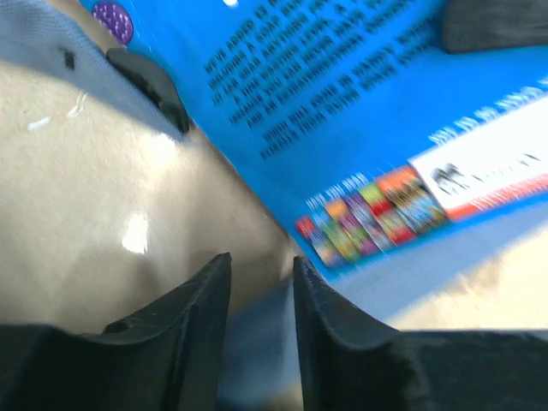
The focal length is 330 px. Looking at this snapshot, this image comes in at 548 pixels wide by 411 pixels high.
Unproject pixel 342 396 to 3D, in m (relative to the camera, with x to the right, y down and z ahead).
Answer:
(0.011, 0.032, 0.056)

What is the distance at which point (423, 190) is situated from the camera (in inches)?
4.37

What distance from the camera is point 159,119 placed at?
133mm

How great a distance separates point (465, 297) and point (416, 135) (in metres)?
0.13

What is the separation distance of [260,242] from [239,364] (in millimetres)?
58

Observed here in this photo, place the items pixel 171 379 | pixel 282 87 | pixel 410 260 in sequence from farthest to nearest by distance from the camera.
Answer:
pixel 410 260 > pixel 282 87 > pixel 171 379

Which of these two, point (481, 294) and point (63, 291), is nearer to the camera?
point (63, 291)

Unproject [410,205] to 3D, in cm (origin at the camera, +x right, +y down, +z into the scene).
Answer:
(4.5, -0.1, 11.5)

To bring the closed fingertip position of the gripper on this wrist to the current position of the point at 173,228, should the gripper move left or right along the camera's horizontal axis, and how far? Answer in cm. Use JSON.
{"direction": "left", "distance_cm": 4.0}

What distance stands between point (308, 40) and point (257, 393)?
15.6 cm

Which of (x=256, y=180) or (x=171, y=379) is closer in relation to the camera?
(x=171, y=379)

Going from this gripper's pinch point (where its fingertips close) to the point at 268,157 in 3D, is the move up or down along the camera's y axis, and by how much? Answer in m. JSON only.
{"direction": "up", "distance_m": 0.044}

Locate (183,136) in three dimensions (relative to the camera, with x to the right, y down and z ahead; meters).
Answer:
(-0.040, -0.030, 0.141)

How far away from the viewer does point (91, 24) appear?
12.8 centimetres

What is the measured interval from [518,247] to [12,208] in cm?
25.4

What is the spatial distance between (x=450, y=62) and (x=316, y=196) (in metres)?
0.06

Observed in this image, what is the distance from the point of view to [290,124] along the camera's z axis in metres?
0.12

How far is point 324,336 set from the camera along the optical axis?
6.6cm

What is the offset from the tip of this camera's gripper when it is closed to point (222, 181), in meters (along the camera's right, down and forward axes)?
(-0.018, -0.036, 0.002)

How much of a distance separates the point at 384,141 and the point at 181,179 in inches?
3.42

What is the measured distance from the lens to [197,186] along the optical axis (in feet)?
0.49

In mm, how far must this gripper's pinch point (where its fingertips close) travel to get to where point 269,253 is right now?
14

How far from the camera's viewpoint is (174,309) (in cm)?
8.6

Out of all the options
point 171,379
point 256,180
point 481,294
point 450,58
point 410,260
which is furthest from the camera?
point 481,294

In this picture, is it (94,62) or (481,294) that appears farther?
(481,294)

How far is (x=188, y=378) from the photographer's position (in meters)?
0.08

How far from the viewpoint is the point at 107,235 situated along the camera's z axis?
145 mm
